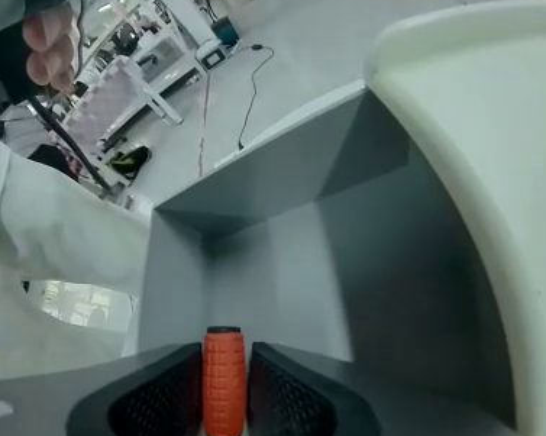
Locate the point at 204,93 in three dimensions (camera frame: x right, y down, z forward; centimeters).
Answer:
(-54.6, -109.2, 171.1)

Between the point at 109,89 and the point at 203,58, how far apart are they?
40.15 inches

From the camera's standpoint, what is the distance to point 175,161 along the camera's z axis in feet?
4.610

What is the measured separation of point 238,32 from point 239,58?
783 mm

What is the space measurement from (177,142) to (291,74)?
0.944 m

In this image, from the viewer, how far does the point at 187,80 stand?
2.036 meters

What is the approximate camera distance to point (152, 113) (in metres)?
2.064

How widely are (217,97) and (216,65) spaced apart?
665mm

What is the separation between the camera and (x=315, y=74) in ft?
4.133

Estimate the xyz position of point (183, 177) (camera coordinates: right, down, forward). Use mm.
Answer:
(-554, -264, 1289)

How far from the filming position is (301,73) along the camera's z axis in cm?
131.1

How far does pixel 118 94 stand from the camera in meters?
1.266

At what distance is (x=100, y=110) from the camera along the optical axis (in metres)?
1.266

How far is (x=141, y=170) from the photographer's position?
1589 mm

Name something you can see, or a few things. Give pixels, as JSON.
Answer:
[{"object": "orange-handled screwdriver", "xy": [222, 381]}]
